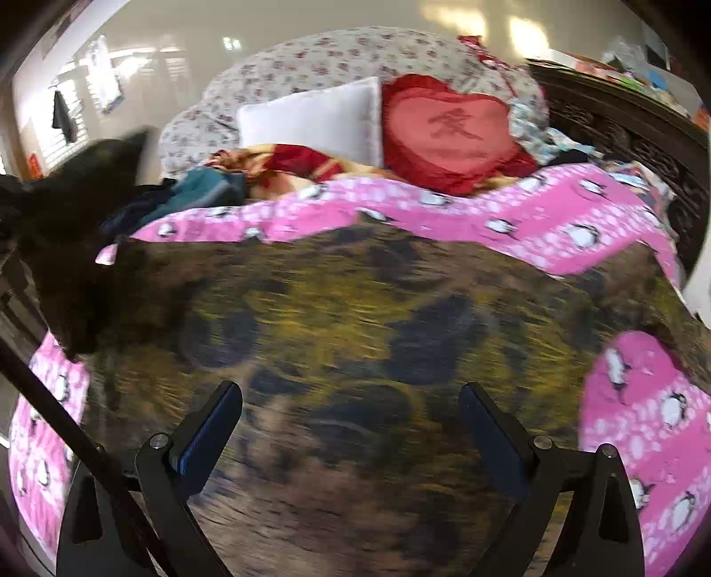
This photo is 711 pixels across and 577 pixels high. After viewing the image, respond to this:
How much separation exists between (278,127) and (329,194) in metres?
0.383

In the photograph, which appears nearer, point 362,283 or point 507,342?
point 507,342

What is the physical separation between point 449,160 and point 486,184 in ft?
0.398

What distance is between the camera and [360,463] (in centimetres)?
14.1

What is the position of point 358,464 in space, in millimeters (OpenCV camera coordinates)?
(5, 93, 141)

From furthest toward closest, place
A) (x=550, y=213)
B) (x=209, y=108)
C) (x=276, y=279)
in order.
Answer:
(x=209, y=108) > (x=550, y=213) > (x=276, y=279)

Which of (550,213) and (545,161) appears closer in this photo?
(550,213)

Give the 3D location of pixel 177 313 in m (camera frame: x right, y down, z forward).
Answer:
(-0.154, 0.007, 0.207)

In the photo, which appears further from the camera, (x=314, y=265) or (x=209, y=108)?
(x=209, y=108)

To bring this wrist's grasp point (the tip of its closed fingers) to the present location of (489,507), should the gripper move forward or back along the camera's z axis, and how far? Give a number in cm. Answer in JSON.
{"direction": "back", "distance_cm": 1.9}

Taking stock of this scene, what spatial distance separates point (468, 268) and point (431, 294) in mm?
42

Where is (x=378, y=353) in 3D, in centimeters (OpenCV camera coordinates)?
(1.7, 3.0, 16.5)

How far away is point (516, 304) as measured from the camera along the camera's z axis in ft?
0.525

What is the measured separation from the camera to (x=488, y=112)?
1.569 ft

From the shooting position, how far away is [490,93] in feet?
1.738

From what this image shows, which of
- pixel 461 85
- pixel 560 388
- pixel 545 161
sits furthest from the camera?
pixel 461 85

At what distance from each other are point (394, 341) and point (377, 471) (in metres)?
0.080

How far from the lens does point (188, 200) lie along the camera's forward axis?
484 mm

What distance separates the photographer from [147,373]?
183mm

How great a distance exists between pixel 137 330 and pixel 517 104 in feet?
2.955

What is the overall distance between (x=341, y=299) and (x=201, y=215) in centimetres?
38.6

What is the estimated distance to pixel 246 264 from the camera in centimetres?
22.8

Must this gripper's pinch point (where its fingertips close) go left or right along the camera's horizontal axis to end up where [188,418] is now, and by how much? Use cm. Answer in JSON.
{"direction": "left", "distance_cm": 5.8}

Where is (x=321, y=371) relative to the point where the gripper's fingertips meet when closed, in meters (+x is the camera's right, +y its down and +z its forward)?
(-0.019, 0.005, 0.038)

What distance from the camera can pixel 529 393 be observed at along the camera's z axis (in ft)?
0.443

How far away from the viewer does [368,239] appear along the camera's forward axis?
0.901ft

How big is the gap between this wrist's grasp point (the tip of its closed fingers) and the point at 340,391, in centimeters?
3.6
